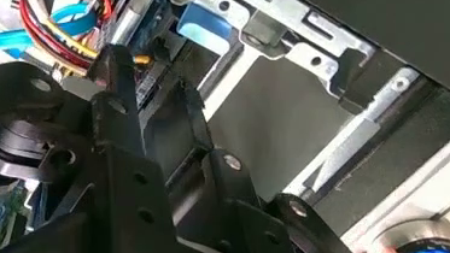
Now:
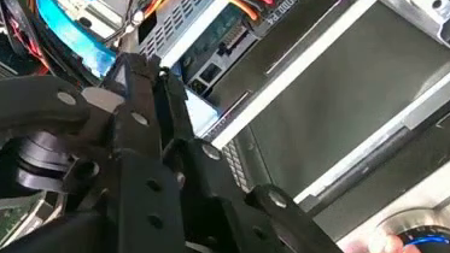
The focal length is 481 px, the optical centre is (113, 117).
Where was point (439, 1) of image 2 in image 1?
[318, 58]
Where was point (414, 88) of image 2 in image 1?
[327, 135]
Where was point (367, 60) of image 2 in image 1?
[295, 99]
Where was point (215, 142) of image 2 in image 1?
hidden
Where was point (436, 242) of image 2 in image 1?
out of view
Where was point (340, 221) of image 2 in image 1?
out of view
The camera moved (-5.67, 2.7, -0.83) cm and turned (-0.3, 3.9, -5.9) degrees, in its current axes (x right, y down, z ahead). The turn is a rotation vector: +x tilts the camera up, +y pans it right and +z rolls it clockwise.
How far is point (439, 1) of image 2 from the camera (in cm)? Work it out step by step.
Same point in image 1: (318, 58)
Lens distortion: too large to triangulate
Estimated depth ≈ 16.4 cm
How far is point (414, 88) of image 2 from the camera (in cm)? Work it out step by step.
Same point in image 1: (327, 135)
Lens distortion: small
With the camera's turn undone = (327, 135) rotated by (0.3, -3.9, 5.9) degrees = (286, 152)
Parallax in x = 286 − 414 = -128 px
Pixels from centre = 286 − 113 = 173 px
Depth = (focal length × move right − pixels from centre × move ahead) ÷ parallax = (481 × (-5.67) − 173 × (-0.83)) ÷ (-128) = (-2727.27 − (-143.59)) ÷ (-128) = -2583.68 ÷ (-128) = 20.2 cm
